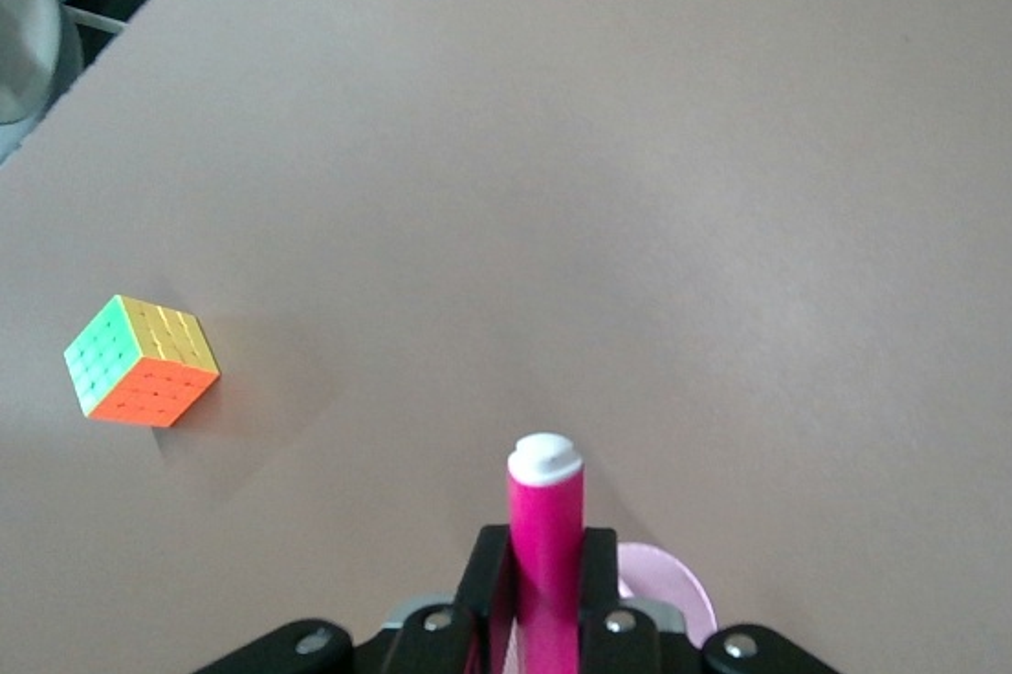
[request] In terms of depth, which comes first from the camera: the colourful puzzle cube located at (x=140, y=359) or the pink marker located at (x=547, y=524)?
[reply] the pink marker
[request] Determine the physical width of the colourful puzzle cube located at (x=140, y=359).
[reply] about 0.094 m
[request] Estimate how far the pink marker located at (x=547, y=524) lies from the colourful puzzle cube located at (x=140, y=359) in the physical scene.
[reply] about 0.413 m
